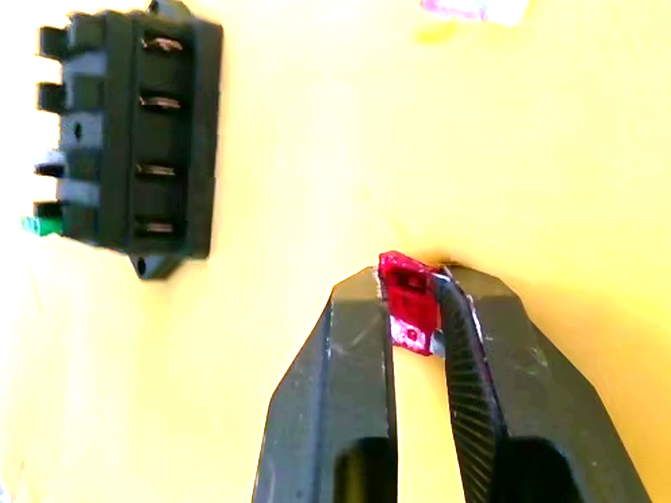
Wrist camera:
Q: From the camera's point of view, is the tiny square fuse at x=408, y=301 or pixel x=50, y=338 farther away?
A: pixel x=50, y=338
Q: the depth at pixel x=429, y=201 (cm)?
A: 9.4 cm
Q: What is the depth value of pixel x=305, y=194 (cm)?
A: 11.7 cm
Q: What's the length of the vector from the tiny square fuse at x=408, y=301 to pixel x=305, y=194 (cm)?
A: 3.5 cm
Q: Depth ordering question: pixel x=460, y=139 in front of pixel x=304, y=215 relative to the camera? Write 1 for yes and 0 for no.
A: 1
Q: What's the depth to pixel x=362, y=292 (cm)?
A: 8.6 cm
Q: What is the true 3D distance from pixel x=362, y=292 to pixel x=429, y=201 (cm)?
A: 2.2 cm
